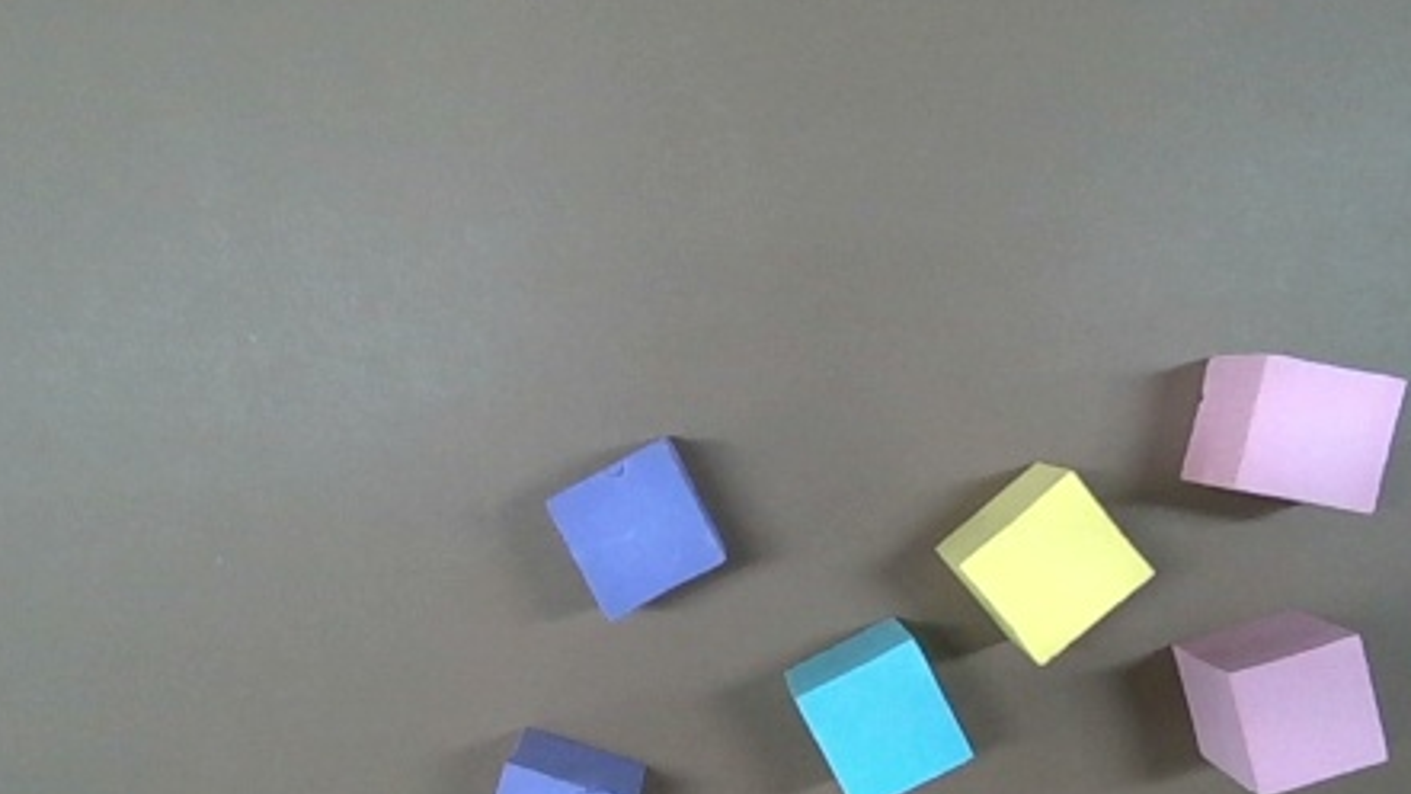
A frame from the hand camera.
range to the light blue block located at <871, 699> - 22 inches
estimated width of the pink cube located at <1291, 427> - 3 inches
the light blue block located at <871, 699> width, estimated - 2 inches
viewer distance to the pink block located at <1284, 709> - 21 inches
